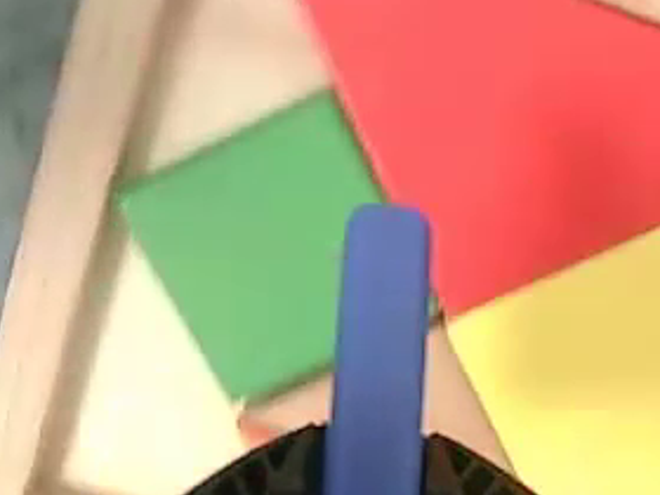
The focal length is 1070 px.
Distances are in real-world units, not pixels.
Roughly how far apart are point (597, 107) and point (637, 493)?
61 mm

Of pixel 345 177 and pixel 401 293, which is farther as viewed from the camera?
pixel 345 177

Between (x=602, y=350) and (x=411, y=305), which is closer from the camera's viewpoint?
(x=411, y=305)

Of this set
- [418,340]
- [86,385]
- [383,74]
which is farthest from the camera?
[86,385]

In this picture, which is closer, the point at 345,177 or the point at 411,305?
the point at 411,305

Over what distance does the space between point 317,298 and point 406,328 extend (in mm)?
51

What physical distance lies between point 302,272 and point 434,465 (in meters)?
0.05

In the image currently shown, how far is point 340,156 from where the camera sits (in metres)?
0.16

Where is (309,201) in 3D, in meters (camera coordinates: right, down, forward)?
(-0.003, -0.007, 0.159)

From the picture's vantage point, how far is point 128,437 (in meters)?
0.17

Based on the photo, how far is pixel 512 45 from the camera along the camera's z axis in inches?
5.75

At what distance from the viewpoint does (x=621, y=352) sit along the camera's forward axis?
0.516 feet

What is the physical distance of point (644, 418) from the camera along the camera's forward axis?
0.16m

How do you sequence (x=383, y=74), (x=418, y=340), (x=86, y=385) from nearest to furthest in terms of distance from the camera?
1. (x=418, y=340)
2. (x=383, y=74)
3. (x=86, y=385)

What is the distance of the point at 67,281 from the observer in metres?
0.16

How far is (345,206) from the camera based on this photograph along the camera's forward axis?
6.26 inches

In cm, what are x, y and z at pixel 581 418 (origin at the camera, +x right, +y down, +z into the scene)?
(3.8, 2.6, 16.1)

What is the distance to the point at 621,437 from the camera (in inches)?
6.34

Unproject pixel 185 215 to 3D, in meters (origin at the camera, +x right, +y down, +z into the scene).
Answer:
(-0.021, -0.005, 0.161)

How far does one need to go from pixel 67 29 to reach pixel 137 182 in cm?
2.3

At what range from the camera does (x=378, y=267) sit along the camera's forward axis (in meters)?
0.11

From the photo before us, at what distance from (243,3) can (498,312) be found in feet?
0.19

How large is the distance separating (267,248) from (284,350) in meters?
0.02
